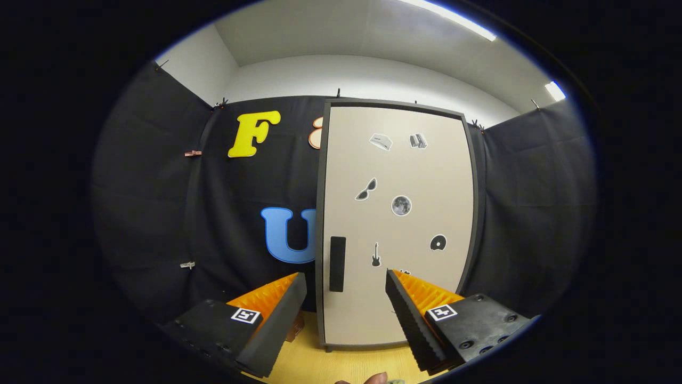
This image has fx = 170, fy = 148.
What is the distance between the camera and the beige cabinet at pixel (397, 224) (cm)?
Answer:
40.0 cm
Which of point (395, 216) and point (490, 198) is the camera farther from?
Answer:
point (490, 198)
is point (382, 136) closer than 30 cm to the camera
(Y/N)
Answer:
N
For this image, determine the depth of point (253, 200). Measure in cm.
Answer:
85.0 cm
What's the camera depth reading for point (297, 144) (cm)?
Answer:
86.1 cm
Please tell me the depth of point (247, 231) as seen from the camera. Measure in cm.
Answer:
83.7 cm
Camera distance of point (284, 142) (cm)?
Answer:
87.9 cm
